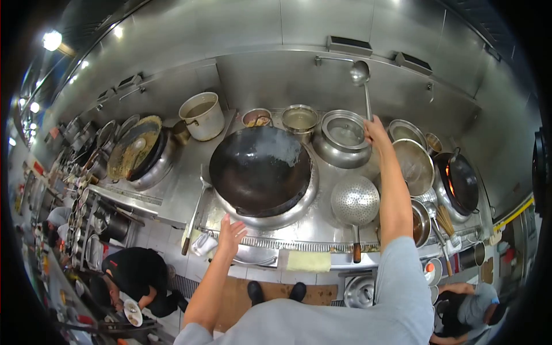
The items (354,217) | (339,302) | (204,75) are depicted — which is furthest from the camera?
(339,302)

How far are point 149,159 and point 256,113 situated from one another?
2.656 ft

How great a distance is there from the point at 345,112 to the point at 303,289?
4.659 feet

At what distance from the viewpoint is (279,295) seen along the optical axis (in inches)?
49.84

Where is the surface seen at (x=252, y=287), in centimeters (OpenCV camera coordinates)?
(-22.5, 100.1, 128.9)

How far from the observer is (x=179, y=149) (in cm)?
113.5

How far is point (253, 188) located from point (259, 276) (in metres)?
1.009

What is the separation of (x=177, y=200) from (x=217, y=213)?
0.252 meters

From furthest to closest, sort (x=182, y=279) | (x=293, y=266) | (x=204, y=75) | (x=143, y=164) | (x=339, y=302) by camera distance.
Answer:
(x=182, y=279), (x=339, y=302), (x=204, y=75), (x=143, y=164), (x=293, y=266)

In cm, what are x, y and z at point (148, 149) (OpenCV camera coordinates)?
(-94.4, -17.1, 101.2)

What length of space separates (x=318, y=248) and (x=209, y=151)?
2.784ft

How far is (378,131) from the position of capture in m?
0.456

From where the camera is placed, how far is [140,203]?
90.2 centimetres

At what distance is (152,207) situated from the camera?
0.885m

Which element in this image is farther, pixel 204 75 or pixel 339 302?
pixel 339 302

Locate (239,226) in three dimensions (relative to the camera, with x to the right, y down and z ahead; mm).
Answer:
(-143, 199, 618)

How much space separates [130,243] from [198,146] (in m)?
1.811

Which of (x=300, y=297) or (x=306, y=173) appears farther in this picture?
(x=300, y=297)

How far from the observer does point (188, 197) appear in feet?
2.867

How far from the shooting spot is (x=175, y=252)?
58.77 inches

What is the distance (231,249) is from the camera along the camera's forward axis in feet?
1.672

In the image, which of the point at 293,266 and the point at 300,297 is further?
the point at 300,297

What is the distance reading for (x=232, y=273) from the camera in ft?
4.585
